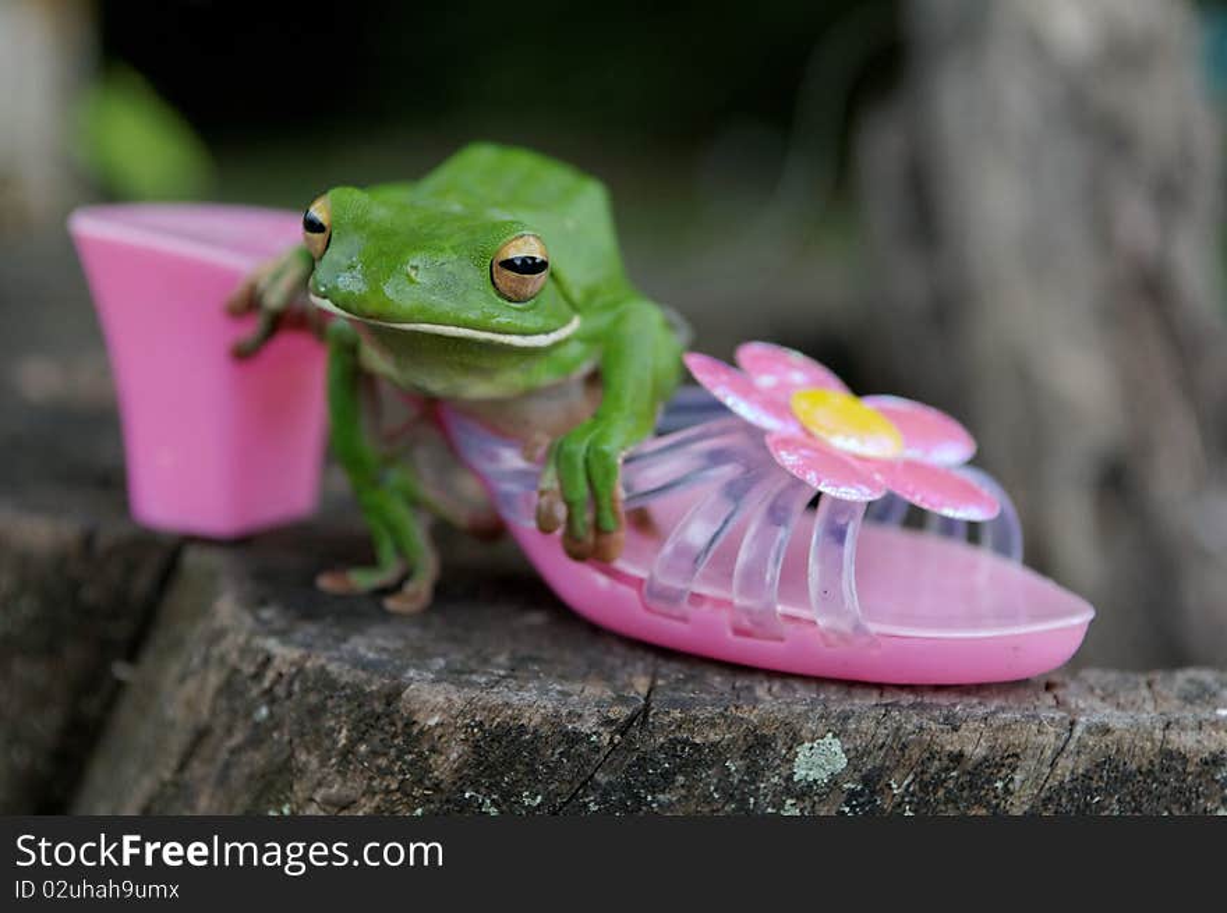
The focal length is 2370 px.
Input: Jaw opening for the green tree frog in inches?
Output: It measures about 1.9 in.
Input: How long is the pink plastic sandal near (x=676, y=484) in actual size in inches?
Output: Roughly 6.2 in.
Input: How much distance lies between the pink plastic sandal near (x=676, y=484) and the pink flower decoration near (x=841, y=449), point to point in inches?
Output: Estimated: 1.0 in.
Input: what length is the pink flower decoration
Give it in inches.
Output: That's around 2.1 in.
